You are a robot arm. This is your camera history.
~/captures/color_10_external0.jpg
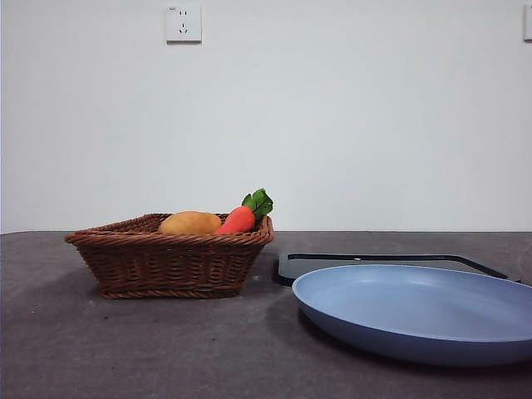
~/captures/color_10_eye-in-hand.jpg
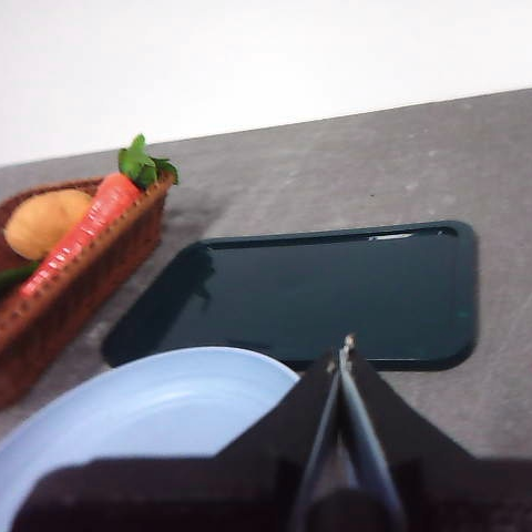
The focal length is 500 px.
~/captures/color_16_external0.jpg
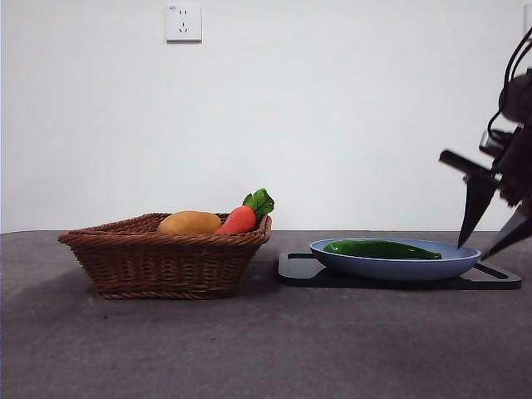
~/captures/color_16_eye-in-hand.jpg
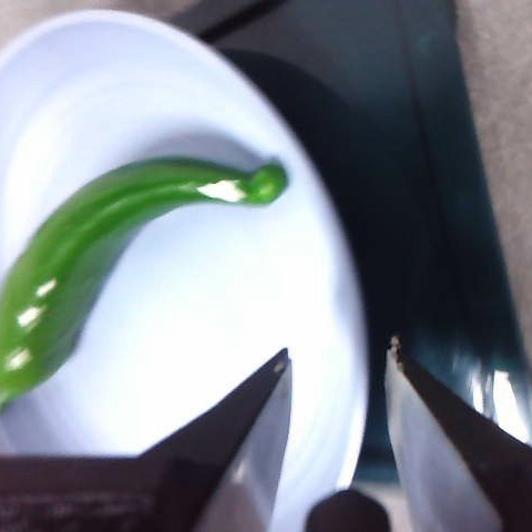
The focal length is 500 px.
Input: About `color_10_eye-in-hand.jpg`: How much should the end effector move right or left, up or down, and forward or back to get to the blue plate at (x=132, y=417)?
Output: 125 mm left, 122 mm down, 143 mm forward.
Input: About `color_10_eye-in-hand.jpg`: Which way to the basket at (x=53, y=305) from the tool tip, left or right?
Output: Left.
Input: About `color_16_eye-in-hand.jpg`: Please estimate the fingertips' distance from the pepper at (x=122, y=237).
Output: 102 mm.
